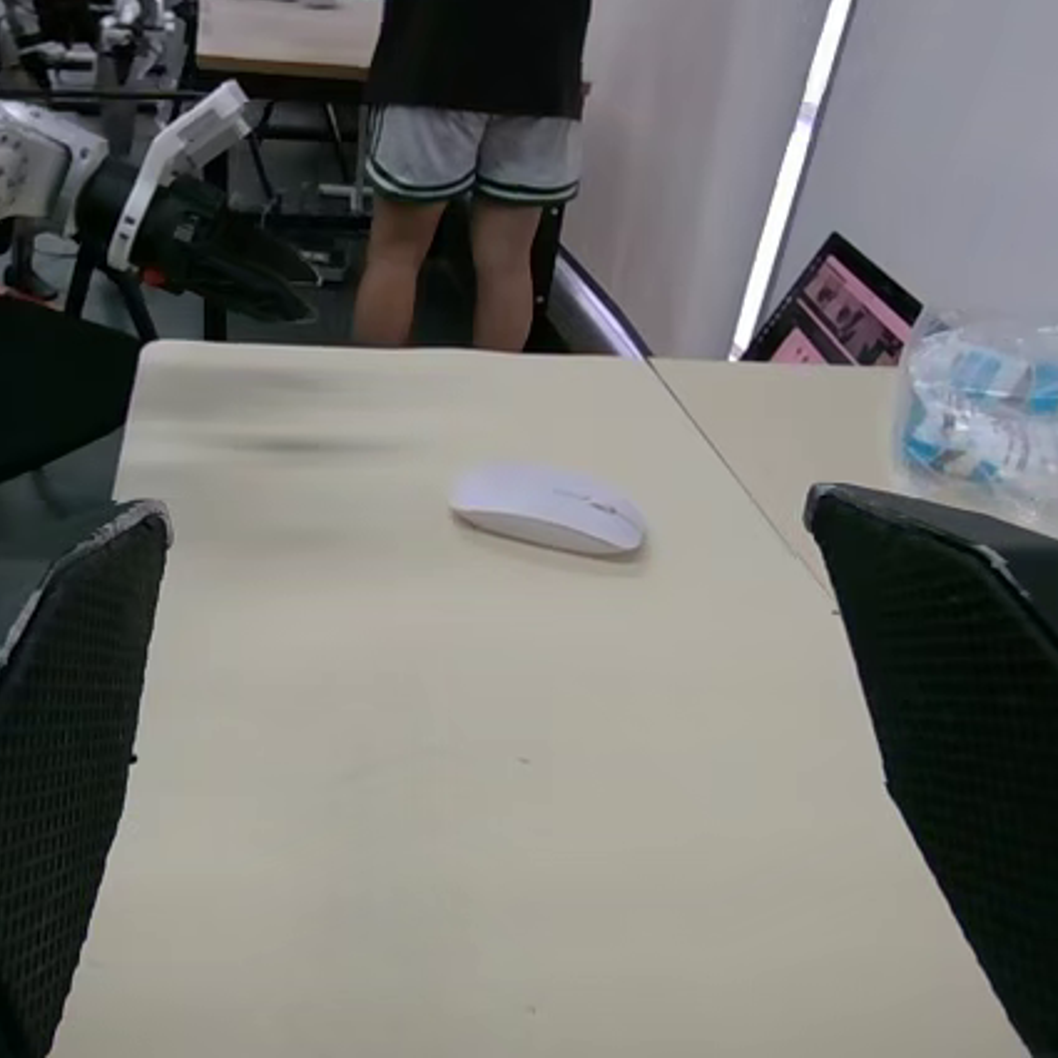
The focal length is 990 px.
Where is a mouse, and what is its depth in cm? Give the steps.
Pixel: (543, 509)
Endpoints: (453, 489), (646, 527)
Apparent span = sqrt((646 - 453)**2 + (527 - 489)**2) = 197 px
Real span ~ 10.9 cm
Distance = focal length * real span / apparent span = 990 * 10.9 / 197 = 54.8 cm
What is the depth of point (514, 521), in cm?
54.1
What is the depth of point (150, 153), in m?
0.523
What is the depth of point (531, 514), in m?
0.542
